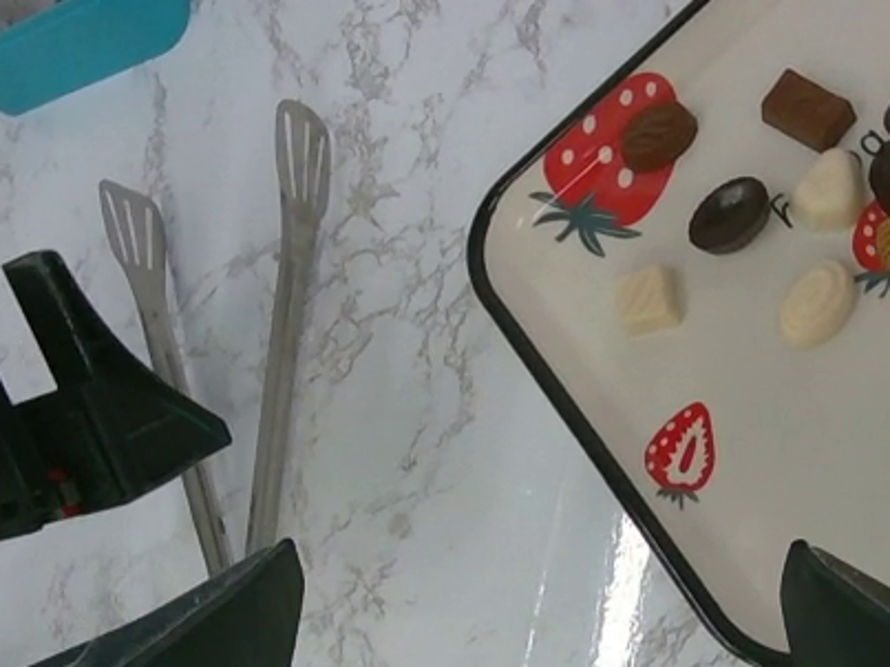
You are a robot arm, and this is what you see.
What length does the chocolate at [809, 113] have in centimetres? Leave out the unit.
3.6

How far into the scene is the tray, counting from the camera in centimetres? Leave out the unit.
34.4

